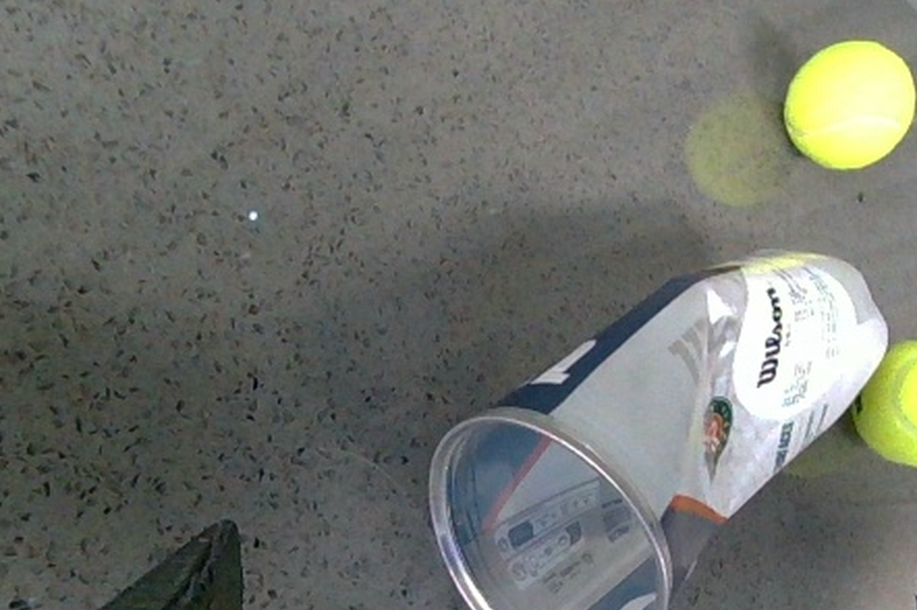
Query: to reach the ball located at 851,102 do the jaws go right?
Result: Yes
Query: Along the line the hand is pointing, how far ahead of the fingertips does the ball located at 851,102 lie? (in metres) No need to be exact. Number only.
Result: 0.37
